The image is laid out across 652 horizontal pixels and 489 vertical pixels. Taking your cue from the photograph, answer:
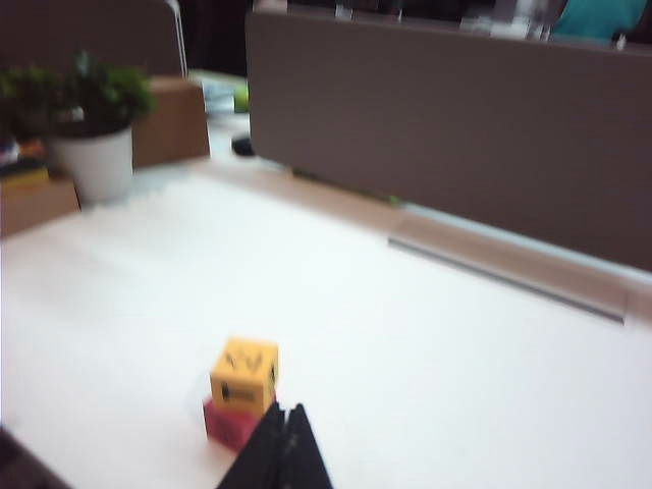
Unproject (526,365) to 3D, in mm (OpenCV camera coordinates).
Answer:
(237, 149, 568)

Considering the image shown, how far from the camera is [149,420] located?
1.571ft

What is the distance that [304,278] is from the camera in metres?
0.701

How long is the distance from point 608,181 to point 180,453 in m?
0.657

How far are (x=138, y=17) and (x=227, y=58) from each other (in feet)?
0.781

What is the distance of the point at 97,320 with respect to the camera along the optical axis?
603 millimetres

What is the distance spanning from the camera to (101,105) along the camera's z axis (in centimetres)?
81.2

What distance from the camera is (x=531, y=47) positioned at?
2.117 feet

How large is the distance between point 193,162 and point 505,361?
0.800 meters

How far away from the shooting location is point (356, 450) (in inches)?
18.07

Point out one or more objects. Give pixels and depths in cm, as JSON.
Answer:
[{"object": "potted plant", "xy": [90, 126], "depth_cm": 83.9}]

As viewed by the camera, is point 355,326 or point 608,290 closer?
point 355,326

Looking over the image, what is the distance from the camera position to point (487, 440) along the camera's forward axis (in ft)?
1.561

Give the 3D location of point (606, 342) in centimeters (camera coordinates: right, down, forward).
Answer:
(35.9, 13.1, 60.9)

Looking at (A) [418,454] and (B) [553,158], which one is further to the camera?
(B) [553,158]

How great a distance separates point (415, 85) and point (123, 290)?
55.1 cm

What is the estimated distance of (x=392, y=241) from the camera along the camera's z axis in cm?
80.3

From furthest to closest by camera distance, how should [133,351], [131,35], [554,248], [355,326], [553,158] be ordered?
1. [131,35]
2. [554,248]
3. [553,158]
4. [355,326]
5. [133,351]
